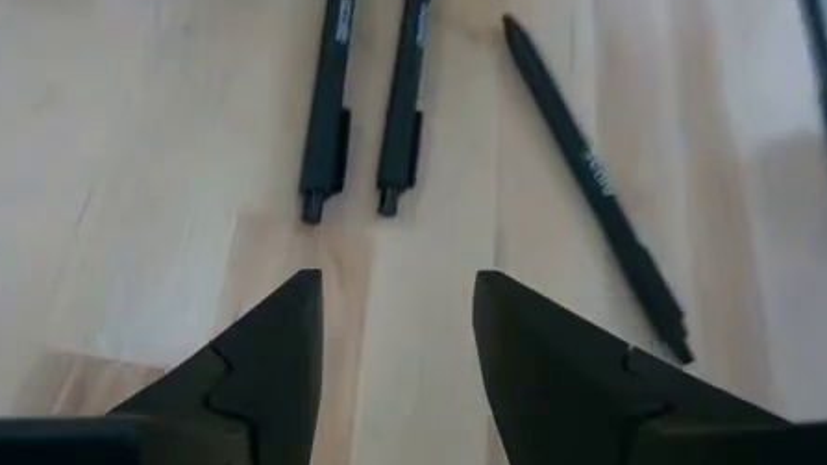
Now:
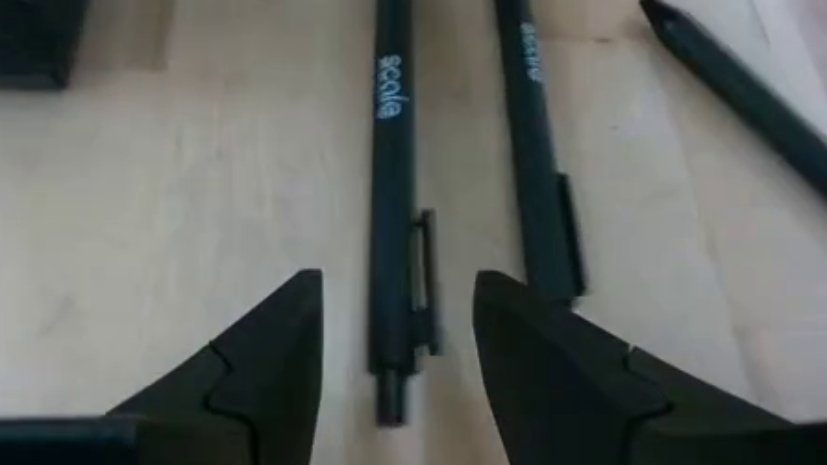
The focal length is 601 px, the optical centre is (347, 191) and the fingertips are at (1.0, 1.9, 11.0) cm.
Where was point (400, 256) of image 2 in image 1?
[333, 129]
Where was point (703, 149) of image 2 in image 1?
[512, 125]
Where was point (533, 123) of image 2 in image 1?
[411, 75]
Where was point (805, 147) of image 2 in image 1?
[573, 139]
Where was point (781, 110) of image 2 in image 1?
[565, 112]
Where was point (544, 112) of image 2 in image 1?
[419, 70]
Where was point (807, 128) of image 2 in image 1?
[578, 129]
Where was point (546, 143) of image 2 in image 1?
[415, 91]
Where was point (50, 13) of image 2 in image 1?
out of view
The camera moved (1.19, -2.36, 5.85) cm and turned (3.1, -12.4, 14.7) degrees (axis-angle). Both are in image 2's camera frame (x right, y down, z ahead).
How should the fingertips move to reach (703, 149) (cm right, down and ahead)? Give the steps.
Match in image 1: (512, 125)
Lens distortion: small
Corrected for the turn = (512, 125) rotated by (-3.1, 12.4, -14.7) degrees = (639, 93)
Shift in x = 639 - 703 = -64 px
Pixels from centre = 639 - 347 = 292 px
Depth = (focal length · move right - pixels from centre · move ahead) / shift = (601 · 1.19 - 292 · 5.85) / (-64) = (715.19 - 1708.2) / (-64) = -993.01 / (-64) = 15.5 cm
Right of the camera = (x - centre x) · depth / focal length = (703 - 347) · 15.5 / 601 = 9.2 cm
Down from the camera = (y - centre y) · depth / focal length = (149 - 191) · 15.5 / 601 = -1.1 cm
From the fingertips = (right, down, depth) - fingertips = (9.2, -1.1, 15.5) - (1.0, 1.9, 11.0) = (8.2, -3.0, 4.5) cm
Between the fingers? no
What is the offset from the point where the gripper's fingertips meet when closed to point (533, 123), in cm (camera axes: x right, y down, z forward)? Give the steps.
Match in image 1: (411, 75)
Lens distortion: small
Corrected for the turn = (411, 75) rotated by (-3.1, 12.4, -14.7) degrees = (516, 74)
Shift in y = 74 - 123 = -49 px
Pixels from centre = 74 - 191 = -117 px
Depth = (focal length · move down - pixels from centre · move ahead) / shift = (601 · (-2.36) - (-117) · 5.85) / (-49) = (-1418.36 - (-684.45)) / (-49) = -733.91 / (-49) = 15.0 cm
Right of the camera = (x - centre x) · depth / focal length = (533 - 347) · 15.0 / 601 = 4.6 cm
Down from the camera = (y - centre y) · depth / focal length = (123 - 191) · 15.0 / 601 = -1.7 cm
From the fingertips = (right, down, depth) - fingertips = (4.6, -1.7, 15.0) - (1.0, 1.9, 11.0) = (3.6, -3.6, 4.0) cm
Between the fingers? no
